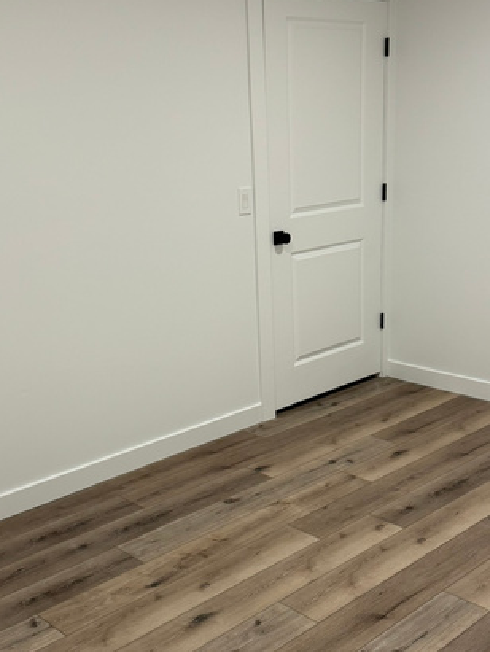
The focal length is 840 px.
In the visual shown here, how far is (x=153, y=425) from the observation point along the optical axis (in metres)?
4.09

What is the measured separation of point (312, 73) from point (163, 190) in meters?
1.16

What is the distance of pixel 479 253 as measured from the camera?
4665 millimetres

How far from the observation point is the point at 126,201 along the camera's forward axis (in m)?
3.77

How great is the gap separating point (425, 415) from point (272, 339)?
947 mm

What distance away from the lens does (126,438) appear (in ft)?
13.1

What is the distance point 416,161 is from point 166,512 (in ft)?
8.35

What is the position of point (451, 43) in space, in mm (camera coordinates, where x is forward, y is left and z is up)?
(4608, -1112, 1514)

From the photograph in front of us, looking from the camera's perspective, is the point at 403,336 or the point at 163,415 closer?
the point at 163,415

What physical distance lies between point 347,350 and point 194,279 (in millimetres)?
1318

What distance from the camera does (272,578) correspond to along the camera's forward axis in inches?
119

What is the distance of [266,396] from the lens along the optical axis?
4.59m

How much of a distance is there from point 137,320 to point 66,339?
0.38 metres

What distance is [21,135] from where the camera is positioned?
341cm

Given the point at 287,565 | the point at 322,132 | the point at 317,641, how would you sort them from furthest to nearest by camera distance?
1. the point at 322,132
2. the point at 287,565
3. the point at 317,641

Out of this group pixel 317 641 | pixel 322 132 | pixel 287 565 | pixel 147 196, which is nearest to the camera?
pixel 317 641

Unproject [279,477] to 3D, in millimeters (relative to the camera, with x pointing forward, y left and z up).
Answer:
(3884, -160, -708)

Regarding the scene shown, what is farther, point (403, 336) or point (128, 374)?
point (403, 336)

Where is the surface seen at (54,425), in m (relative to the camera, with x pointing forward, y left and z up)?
(3.69, 0.82, -0.44)

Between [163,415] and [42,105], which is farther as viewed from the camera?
[163,415]

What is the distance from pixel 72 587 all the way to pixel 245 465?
1.21 metres

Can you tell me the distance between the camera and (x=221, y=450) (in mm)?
4231

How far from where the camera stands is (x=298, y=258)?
182 inches
